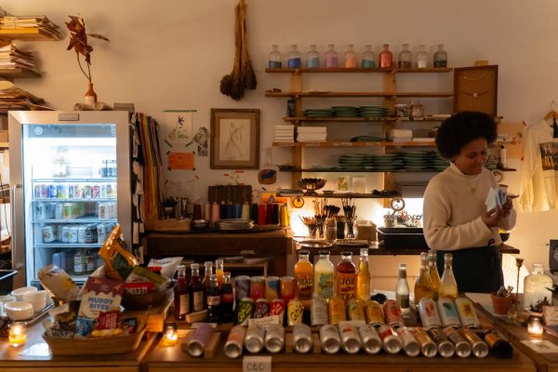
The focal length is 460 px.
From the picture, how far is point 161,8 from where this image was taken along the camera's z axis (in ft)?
14.0

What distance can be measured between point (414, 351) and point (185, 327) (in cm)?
81

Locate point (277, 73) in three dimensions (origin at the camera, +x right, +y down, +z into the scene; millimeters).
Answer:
(-13, -1032, 4262)

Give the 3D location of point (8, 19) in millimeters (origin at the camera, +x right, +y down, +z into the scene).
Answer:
(-2307, -1418, 3951)

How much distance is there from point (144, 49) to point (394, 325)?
3583 millimetres

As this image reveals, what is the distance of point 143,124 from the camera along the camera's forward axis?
152 inches

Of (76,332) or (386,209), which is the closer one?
(76,332)

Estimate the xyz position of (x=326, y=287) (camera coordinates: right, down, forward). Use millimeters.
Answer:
(189, 402, 1827)

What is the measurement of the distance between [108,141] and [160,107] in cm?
61

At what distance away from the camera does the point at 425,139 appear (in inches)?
158

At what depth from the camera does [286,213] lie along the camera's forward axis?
4176mm

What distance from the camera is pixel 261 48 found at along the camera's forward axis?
4.26 meters

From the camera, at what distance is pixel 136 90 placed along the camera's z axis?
4.30m

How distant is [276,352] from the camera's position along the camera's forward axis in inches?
60.9

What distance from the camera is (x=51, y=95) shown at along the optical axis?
4.31 metres

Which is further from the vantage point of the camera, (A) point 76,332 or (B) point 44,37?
(B) point 44,37

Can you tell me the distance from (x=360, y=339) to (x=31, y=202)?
3.23 m

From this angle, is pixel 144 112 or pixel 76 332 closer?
pixel 76 332

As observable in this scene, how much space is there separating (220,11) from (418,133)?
2139 mm

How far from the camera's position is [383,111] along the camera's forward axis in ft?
13.1

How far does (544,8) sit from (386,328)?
394 centimetres
